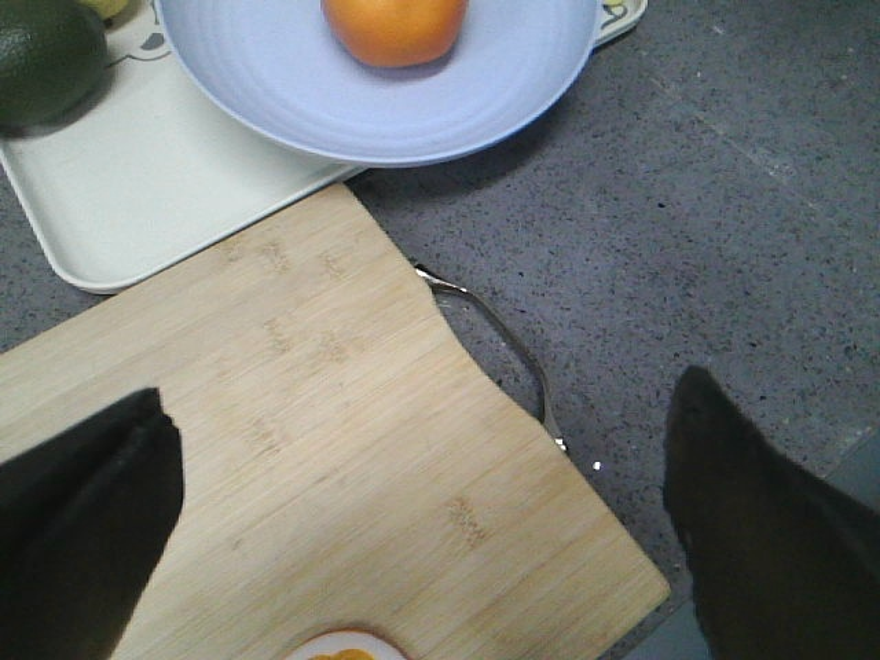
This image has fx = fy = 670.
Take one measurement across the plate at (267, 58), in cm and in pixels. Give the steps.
Real size ~ 18.5 cm
Edge pixels: (197, 83), (571, 83)
Apparent size = 571 - 197 = 374 px
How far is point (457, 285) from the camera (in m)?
0.33
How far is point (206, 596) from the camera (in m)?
0.25
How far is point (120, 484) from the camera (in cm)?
7.9
